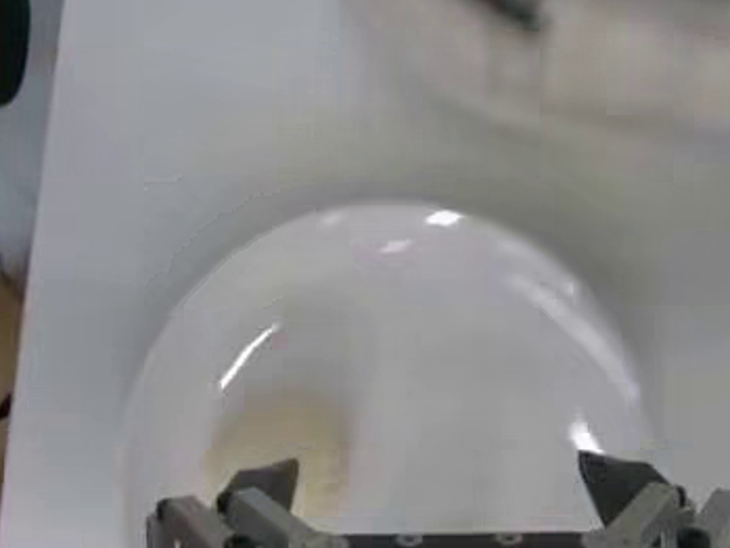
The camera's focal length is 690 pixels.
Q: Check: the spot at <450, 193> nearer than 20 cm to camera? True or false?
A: false
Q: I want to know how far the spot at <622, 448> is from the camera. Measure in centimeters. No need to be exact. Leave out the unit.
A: 40
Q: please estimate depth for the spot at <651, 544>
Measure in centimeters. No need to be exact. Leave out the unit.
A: 15
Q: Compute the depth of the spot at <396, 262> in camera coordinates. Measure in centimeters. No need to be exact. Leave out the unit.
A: 41
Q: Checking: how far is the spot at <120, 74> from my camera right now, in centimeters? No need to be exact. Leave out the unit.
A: 43
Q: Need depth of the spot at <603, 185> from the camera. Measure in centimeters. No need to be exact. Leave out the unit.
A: 43
